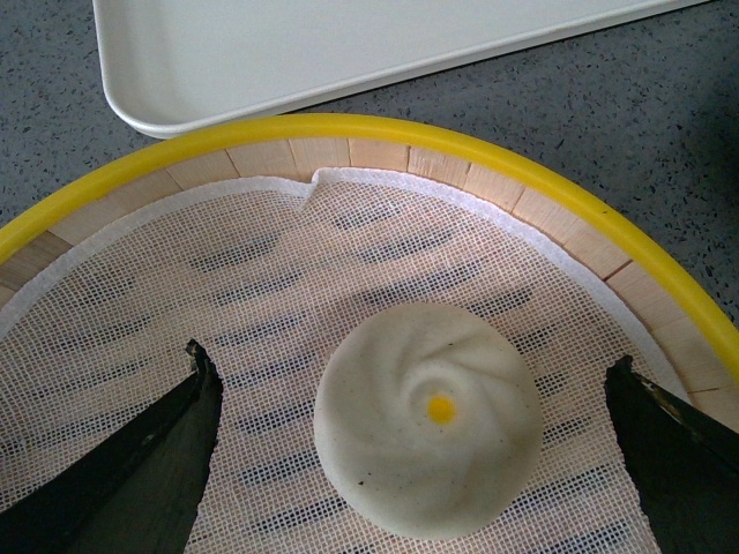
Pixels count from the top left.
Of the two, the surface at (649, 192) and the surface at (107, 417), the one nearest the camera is the surface at (107, 417).
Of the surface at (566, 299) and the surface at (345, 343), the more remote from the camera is the surface at (566, 299).
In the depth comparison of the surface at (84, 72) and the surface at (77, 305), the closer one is the surface at (77, 305).
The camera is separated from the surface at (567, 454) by 0.128m.
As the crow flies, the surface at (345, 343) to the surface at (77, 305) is 0.085m.
